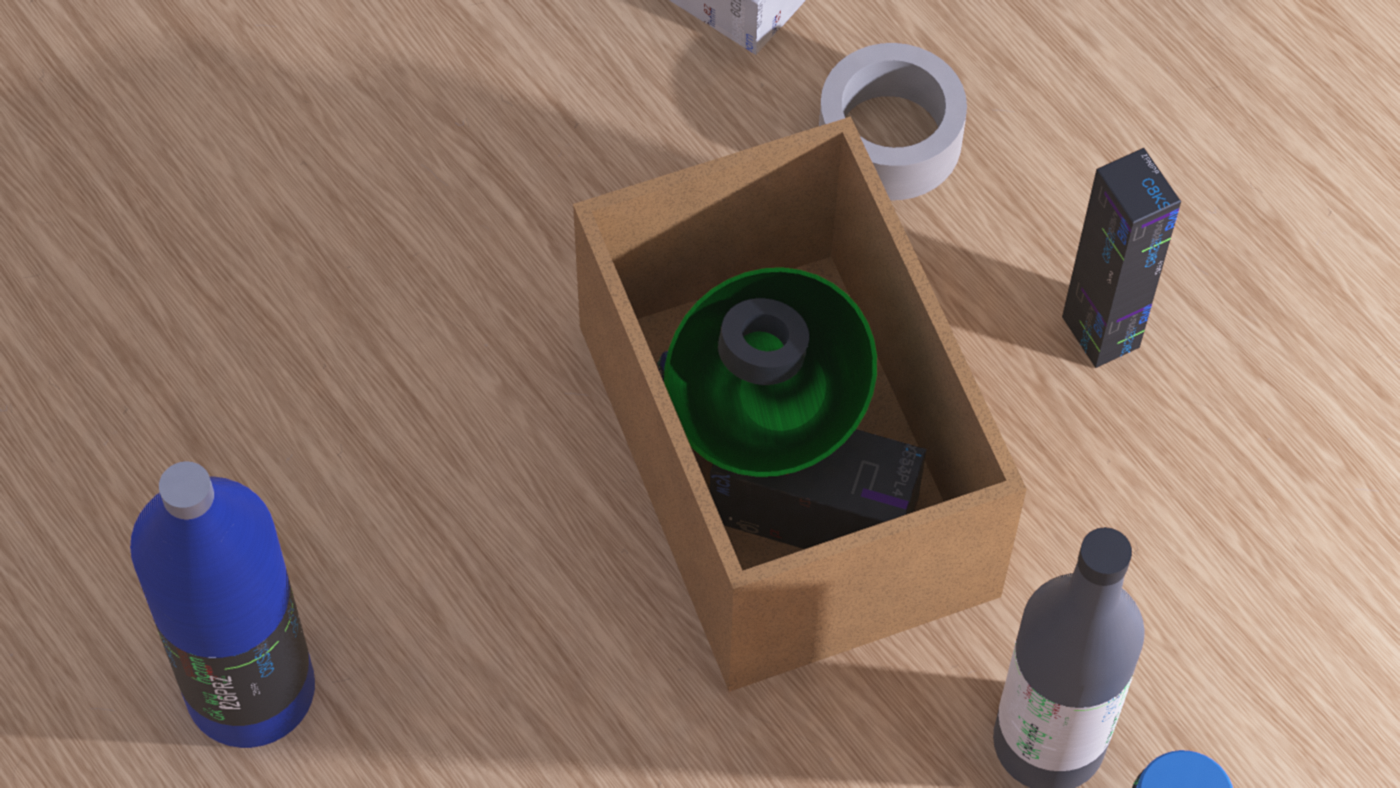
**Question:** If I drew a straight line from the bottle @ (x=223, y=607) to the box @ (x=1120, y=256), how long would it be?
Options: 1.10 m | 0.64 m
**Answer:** 0.64 m

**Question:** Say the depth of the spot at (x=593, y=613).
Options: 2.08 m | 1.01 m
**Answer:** 2.08 m

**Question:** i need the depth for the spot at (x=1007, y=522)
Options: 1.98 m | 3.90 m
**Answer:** 1.98 m

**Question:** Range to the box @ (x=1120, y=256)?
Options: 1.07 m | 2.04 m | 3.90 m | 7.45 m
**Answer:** 2.04 m

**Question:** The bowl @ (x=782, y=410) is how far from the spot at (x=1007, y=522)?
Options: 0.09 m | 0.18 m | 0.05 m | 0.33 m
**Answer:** 0.18 m

